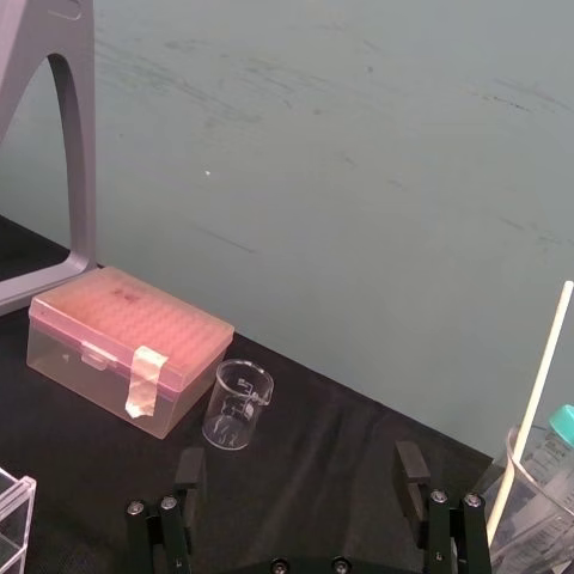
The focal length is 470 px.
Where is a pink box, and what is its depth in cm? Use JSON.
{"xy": [128, 346], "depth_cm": 29.1}
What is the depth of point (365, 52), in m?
0.584
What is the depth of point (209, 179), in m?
0.704
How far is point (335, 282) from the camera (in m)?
0.696
